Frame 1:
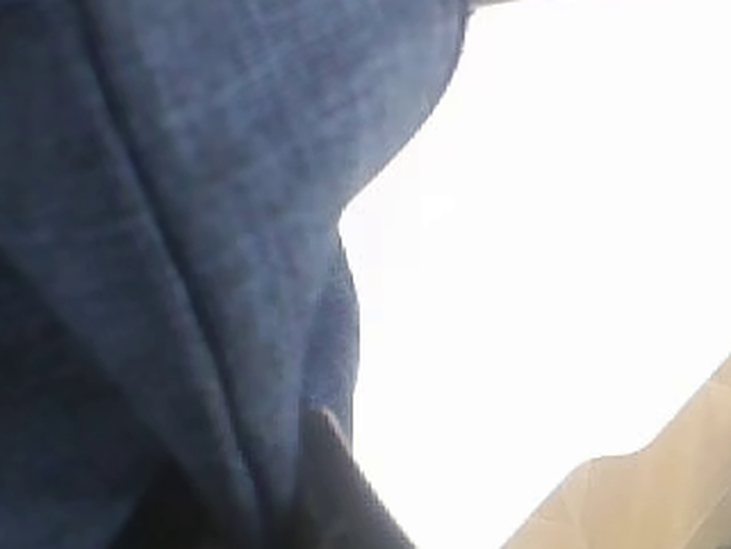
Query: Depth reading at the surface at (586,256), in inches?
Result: 21
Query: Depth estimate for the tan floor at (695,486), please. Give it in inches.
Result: 76
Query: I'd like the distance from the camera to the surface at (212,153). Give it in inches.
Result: 4
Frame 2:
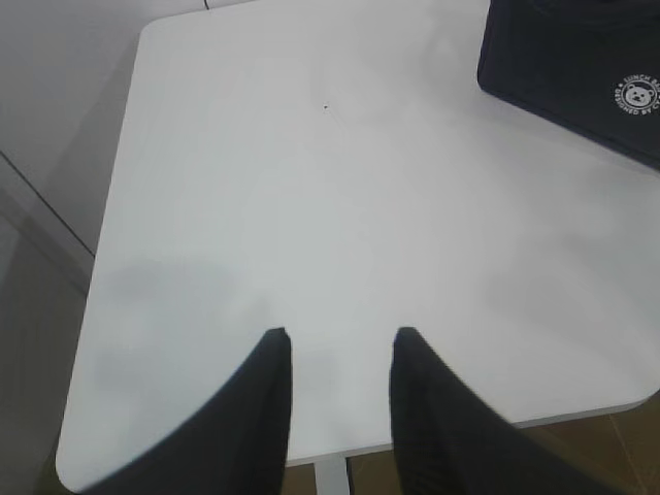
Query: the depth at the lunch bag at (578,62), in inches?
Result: 15
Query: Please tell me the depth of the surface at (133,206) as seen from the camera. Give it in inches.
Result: 17
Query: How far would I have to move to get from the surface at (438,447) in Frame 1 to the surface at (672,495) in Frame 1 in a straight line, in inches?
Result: 60
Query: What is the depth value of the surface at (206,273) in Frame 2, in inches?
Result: 15
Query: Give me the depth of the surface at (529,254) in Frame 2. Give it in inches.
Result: 15
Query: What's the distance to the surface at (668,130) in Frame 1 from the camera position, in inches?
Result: 22
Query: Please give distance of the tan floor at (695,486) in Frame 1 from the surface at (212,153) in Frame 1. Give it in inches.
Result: 77
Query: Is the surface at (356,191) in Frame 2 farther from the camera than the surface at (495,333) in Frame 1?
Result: No
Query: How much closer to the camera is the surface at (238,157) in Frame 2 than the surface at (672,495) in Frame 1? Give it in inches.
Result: 56
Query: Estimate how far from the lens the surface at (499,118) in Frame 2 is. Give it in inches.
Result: 18
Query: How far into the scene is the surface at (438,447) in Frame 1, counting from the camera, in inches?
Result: 18
